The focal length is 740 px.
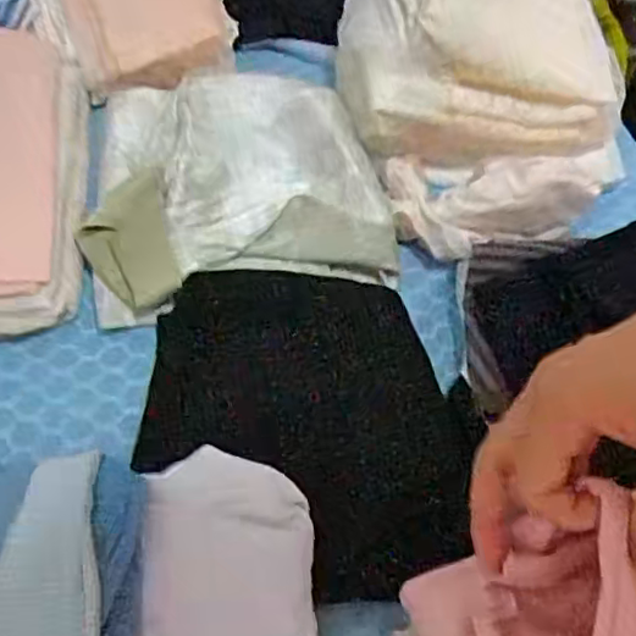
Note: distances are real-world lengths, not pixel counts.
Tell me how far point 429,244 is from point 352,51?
180mm

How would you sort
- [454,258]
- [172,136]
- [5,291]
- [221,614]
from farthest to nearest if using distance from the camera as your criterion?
[172,136] > [454,258] > [5,291] > [221,614]

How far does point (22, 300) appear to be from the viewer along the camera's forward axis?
0.497 m

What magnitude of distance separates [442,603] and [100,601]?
0.167 m

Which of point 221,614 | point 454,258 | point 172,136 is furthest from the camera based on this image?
point 172,136

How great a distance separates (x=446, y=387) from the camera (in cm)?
50.1

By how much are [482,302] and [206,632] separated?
27.3 centimetres

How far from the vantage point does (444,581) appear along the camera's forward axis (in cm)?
36.8

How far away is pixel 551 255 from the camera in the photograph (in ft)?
1.669

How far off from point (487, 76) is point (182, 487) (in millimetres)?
398

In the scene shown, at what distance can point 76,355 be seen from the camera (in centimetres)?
49.7

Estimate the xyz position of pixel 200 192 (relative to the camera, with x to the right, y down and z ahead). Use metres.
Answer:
(-0.089, -0.095, 0.566)

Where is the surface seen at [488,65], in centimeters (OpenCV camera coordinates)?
(13.5, -19.8, 58.7)

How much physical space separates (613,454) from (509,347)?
0.641 feet

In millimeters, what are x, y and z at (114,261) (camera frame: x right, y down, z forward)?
(-143, -39, 521)

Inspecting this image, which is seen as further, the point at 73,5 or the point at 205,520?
the point at 73,5

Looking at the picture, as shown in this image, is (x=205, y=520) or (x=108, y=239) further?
(x=108, y=239)

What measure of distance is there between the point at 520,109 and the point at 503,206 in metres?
0.089

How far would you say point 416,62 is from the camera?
1.895 ft

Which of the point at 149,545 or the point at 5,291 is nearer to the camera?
the point at 149,545

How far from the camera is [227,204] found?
56.8 centimetres

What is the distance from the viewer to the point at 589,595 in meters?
0.331

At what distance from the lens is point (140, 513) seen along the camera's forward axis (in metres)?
0.393
